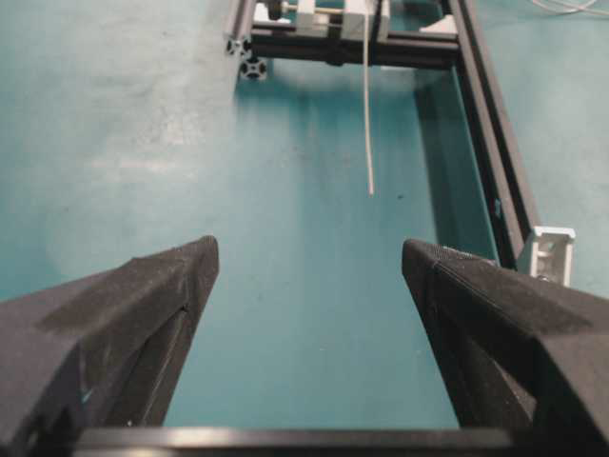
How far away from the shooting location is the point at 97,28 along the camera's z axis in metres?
0.502

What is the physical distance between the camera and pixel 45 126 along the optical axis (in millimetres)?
416

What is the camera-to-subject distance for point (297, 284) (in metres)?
0.334

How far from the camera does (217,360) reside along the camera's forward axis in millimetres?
301

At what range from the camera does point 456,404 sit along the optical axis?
12.7 centimetres

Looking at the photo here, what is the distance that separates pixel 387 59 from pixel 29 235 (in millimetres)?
273

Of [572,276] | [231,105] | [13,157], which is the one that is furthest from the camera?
[231,105]

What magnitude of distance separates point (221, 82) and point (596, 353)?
1.314ft

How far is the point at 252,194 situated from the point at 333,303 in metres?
0.093

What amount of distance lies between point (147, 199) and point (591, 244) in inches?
10.63

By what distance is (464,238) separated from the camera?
1.180 ft

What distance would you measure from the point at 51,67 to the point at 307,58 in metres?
0.196

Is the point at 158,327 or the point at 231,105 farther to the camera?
the point at 231,105

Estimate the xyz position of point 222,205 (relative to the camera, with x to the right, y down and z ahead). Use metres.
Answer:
(-0.044, -0.012, 0.372)

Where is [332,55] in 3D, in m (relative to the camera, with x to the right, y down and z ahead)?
(0.028, -0.124, 0.443)

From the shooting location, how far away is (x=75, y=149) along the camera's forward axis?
15.78 inches

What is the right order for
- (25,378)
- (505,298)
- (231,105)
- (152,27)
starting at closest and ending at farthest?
(25,378) < (505,298) < (231,105) < (152,27)

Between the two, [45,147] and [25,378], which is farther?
[45,147]

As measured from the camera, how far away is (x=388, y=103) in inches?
17.55

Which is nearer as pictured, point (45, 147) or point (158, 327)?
point (158, 327)

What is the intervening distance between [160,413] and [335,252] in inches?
9.14

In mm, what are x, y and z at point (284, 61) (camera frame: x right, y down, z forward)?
(-7, -129, 478)

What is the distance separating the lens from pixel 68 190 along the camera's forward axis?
37.5 cm
